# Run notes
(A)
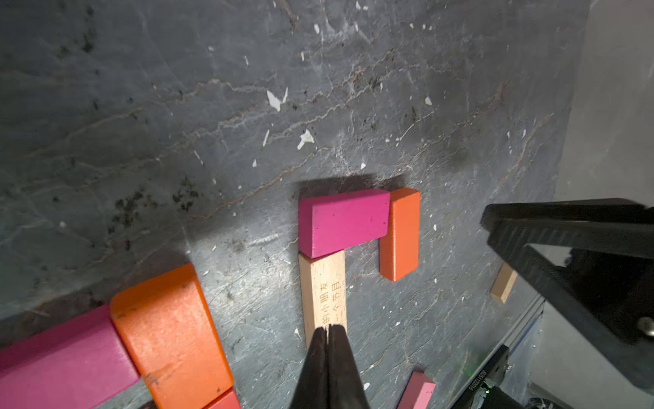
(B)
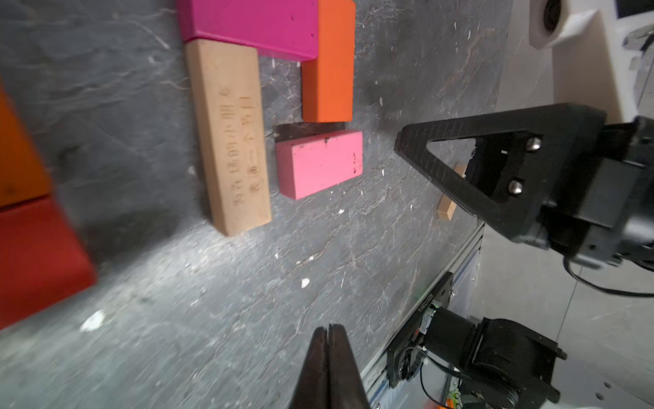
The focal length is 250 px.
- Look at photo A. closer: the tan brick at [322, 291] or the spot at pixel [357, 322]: The tan brick at [322, 291].
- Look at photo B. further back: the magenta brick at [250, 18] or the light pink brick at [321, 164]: The light pink brick.
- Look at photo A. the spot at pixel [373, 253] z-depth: 7.2 inches.
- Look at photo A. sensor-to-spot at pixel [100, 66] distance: 3.3 inches.
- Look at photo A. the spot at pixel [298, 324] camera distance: 6.1 inches.
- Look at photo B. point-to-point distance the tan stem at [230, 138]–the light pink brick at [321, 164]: 2.1 inches.
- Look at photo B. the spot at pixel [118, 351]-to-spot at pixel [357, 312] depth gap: 5.4 inches.
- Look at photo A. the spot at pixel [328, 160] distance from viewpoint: 5.6 inches.
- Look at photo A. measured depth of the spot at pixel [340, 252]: 5.7 inches.
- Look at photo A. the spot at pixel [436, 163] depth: 8.2 inches.
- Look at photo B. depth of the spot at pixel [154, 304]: 4.3 inches.
